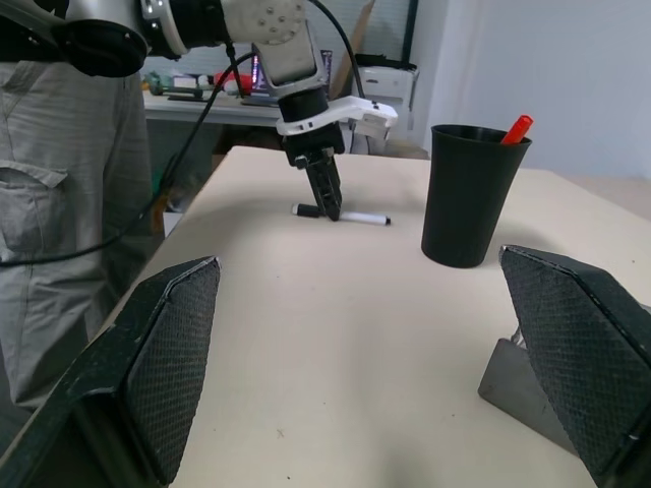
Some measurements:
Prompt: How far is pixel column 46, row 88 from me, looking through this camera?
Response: 63.6 cm

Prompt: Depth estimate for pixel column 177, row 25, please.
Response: 32.1 cm

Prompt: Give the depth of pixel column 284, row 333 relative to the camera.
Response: 26.7 cm

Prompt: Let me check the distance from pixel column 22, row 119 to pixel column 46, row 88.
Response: 6.1 cm

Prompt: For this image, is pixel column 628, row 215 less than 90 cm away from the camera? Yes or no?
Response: yes

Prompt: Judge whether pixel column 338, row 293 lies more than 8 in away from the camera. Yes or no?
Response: yes

